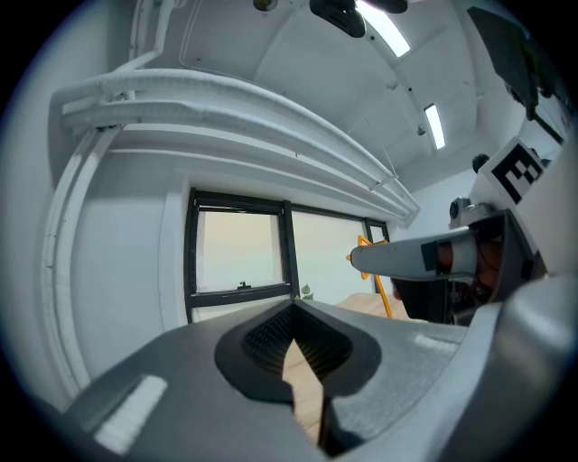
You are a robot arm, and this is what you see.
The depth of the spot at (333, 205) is 1.6 m.
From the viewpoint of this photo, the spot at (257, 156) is 1.0 m away.
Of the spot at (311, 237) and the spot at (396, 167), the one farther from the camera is the spot at (396, 167).
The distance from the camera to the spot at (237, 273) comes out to 1.0 m.
